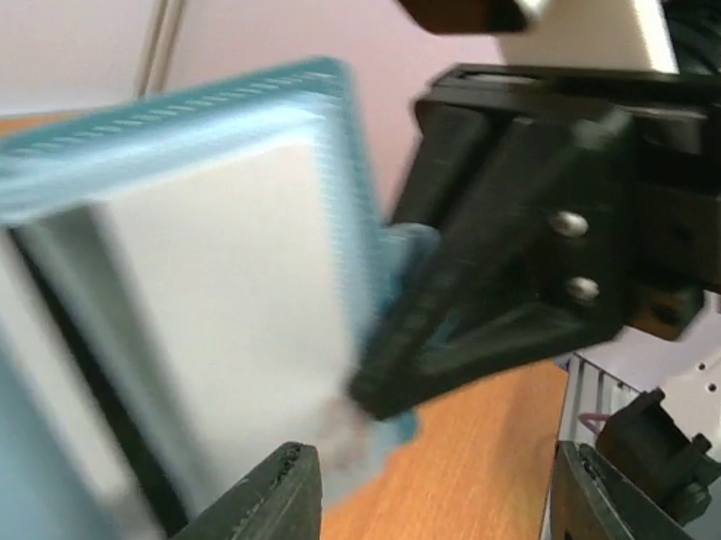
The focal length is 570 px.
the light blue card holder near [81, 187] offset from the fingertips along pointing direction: 0.2 inches
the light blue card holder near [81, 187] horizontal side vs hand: left
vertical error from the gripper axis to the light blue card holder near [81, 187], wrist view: up by 1.9 inches
